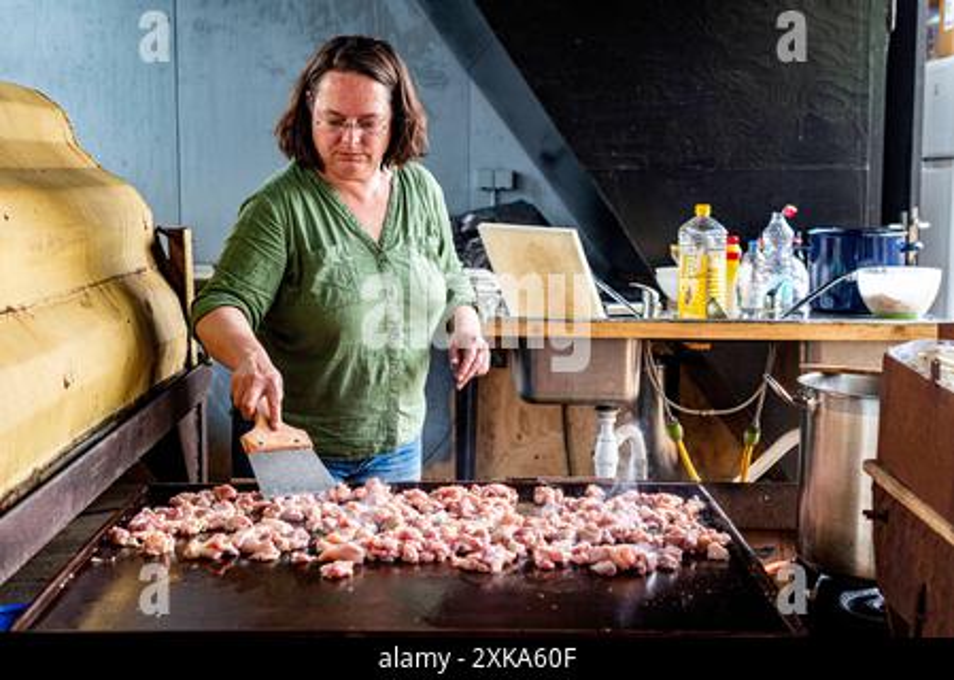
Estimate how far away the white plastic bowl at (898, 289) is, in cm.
416.8
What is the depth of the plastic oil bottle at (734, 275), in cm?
434.4
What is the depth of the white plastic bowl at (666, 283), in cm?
459.4
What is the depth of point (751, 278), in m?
4.379
